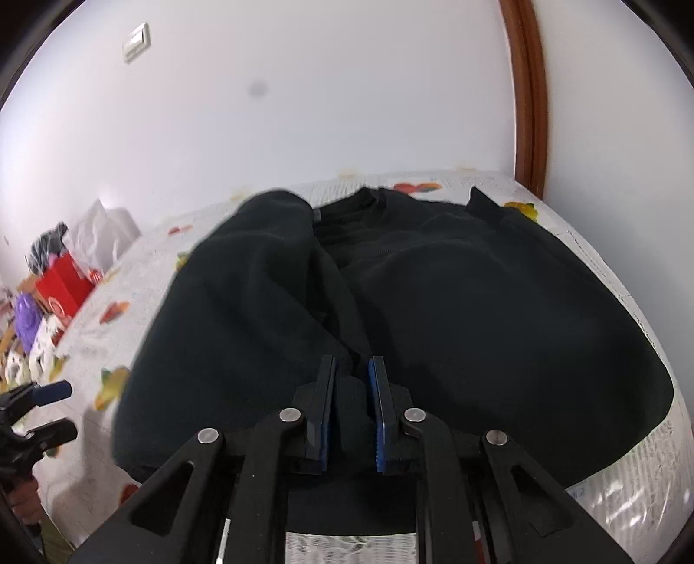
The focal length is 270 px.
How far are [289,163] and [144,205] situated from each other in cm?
42.7

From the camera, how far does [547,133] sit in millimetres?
316

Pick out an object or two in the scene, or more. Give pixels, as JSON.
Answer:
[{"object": "white bag", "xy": [104, 234]}, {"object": "black sweater", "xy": [455, 303]}, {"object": "red shopping bag", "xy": [65, 282]}]

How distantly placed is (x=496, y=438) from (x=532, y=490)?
0.071 ft

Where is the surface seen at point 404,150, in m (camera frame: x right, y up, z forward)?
(0.101, 0.267, 0.439)

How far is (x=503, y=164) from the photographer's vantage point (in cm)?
42.7

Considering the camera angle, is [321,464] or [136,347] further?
[136,347]

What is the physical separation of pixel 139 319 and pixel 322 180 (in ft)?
1.323

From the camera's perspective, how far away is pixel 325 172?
479 mm

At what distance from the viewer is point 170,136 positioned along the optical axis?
0.413 meters

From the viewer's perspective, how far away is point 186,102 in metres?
0.366

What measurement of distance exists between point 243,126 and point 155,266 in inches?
12.17

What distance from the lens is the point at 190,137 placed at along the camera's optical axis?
1.381 feet

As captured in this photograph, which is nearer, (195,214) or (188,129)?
(188,129)

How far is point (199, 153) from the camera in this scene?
0.446 metres

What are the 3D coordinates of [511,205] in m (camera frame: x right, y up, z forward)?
(0.233, 0.128, 0.321)

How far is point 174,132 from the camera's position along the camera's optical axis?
40.8 cm

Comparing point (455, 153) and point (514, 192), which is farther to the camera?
point (455, 153)
